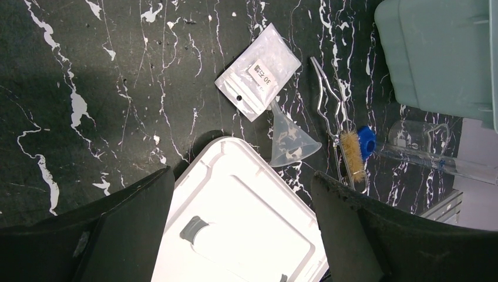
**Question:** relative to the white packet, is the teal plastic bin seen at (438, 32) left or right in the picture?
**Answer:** right

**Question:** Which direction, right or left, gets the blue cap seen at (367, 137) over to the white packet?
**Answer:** left

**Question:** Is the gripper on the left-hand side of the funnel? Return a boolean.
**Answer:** true

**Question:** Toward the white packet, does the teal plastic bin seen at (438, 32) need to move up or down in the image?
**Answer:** down

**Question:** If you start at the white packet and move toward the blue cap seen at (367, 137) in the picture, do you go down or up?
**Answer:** down

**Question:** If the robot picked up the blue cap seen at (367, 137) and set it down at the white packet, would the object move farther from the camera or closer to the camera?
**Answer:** closer

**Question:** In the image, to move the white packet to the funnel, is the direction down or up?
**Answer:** down

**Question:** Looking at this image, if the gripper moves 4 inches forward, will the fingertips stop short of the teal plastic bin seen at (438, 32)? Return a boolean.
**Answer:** true

